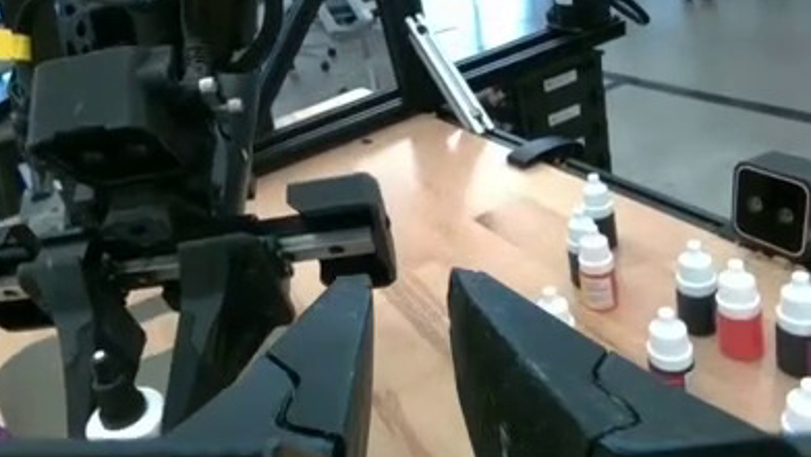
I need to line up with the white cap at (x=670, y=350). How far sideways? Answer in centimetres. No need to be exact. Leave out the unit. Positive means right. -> +13
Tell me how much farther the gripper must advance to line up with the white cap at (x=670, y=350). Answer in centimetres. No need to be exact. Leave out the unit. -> 14
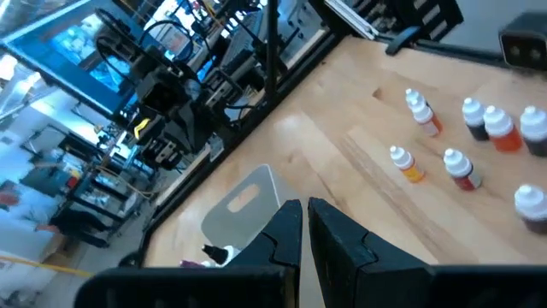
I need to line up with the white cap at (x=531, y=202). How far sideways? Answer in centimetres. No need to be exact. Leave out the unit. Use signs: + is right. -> +15
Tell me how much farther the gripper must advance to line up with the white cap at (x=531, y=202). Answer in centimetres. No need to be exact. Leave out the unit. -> 6
